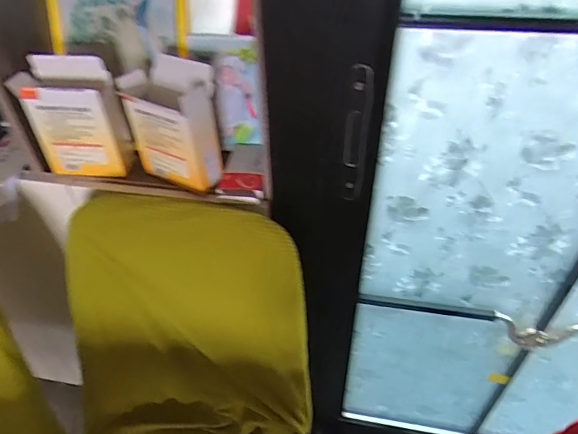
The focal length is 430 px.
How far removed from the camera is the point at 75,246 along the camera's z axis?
0.680 metres

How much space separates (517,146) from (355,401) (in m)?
0.895

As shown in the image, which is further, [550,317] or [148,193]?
[550,317]

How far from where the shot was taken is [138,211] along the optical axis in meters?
0.661

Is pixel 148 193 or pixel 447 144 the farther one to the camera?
pixel 148 193

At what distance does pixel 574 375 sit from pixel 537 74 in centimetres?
75.2

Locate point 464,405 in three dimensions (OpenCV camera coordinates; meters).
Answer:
(0.462, 0.498, 1.134)

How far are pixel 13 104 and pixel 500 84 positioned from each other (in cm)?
70.0

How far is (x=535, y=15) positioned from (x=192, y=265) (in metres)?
0.554

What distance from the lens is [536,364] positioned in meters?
0.953

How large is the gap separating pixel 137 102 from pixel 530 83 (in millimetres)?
528

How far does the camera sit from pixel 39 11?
715 millimetres

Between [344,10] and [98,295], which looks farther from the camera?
[98,295]

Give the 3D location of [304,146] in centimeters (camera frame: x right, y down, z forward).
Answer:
(2.2, -10.3, 63.2)

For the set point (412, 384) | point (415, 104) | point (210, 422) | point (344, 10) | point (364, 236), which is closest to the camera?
point (344, 10)

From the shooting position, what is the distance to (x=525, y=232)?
70.5 centimetres

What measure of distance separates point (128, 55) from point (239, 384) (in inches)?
23.93

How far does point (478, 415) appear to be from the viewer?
3.769ft

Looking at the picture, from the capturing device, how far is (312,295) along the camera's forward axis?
896 mm

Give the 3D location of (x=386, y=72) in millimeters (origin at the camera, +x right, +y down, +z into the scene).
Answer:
(127, -188, 560)

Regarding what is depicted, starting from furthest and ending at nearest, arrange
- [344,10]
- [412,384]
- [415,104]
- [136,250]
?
[412,384] → [136,250] → [415,104] → [344,10]

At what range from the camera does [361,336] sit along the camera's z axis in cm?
100.4

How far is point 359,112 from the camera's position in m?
0.595
